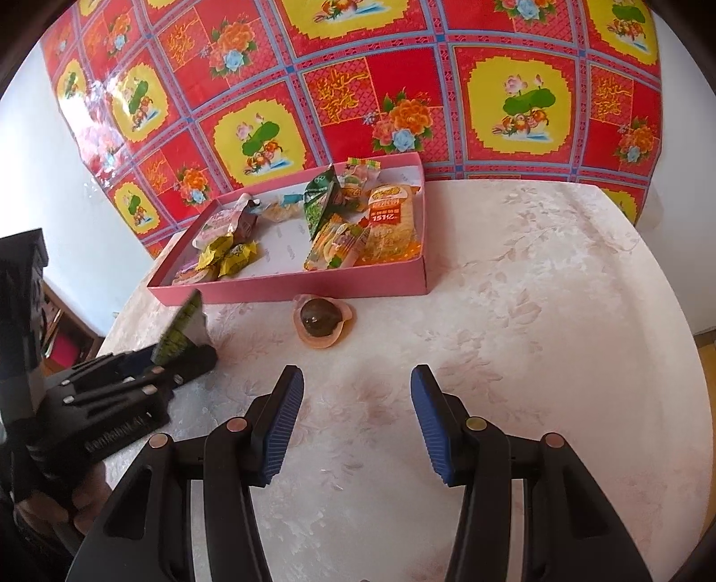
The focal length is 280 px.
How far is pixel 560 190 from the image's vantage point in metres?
0.211

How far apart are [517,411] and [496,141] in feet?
0.827

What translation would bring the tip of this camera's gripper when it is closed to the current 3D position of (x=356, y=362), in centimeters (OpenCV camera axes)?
(-0.2, 0.0, 2.7)

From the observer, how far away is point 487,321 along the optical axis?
0.151m

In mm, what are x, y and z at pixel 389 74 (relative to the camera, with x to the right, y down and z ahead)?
(29, -211, 191)

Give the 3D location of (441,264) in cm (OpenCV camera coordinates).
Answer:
(5.9, -2.5, 18.8)

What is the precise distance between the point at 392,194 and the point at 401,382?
0.153 meters

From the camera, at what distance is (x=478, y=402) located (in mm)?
123

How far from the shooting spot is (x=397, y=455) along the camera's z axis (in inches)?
4.61

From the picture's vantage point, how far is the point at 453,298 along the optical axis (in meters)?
0.168

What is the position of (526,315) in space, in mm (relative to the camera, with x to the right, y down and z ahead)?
(102, 9, 144)

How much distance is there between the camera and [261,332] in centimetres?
19.0

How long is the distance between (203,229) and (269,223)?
7.8 centimetres

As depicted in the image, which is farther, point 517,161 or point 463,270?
point 517,161

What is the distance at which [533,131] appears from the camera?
7.82 inches

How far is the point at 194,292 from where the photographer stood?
0.156 metres

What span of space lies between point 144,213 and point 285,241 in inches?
13.25

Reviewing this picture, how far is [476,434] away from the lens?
0.224 ft

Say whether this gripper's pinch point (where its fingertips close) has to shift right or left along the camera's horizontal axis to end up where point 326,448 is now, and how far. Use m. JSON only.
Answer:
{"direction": "left", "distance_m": 0.018}

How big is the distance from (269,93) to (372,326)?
257 millimetres

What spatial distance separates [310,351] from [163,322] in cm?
18.6

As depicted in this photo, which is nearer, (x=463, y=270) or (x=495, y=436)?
(x=495, y=436)

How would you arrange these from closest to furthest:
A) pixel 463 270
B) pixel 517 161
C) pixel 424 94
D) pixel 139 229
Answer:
1. pixel 463 270
2. pixel 424 94
3. pixel 517 161
4. pixel 139 229

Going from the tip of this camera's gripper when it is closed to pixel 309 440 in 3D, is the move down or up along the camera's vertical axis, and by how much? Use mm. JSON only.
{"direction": "down", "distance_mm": 38}

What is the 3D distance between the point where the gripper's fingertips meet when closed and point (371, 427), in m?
0.029

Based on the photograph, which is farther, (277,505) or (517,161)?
(517,161)

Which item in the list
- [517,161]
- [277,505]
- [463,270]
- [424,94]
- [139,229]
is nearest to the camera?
[277,505]
